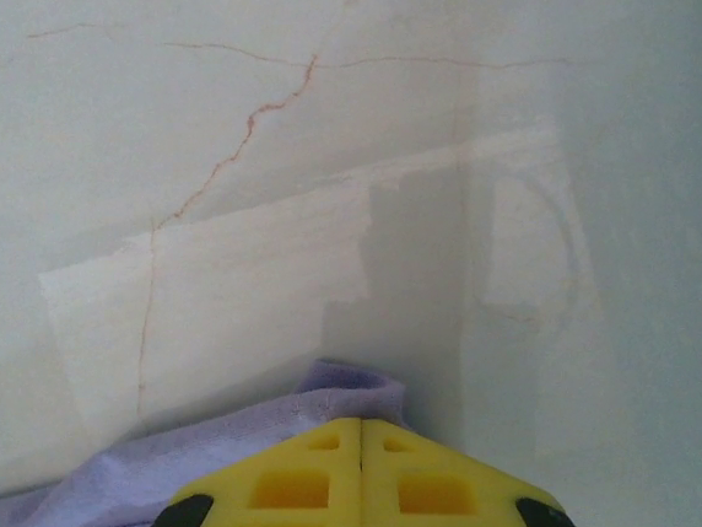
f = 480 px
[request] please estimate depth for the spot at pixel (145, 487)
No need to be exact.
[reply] 12 centimeters
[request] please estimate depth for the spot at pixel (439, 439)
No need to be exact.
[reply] 11 centimeters
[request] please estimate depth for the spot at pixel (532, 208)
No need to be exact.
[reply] 11 centimeters
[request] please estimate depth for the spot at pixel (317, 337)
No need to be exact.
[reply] 12 centimeters
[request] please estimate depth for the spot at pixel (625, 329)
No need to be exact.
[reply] 11 centimeters
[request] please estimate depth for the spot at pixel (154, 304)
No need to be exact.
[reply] 12 centimeters
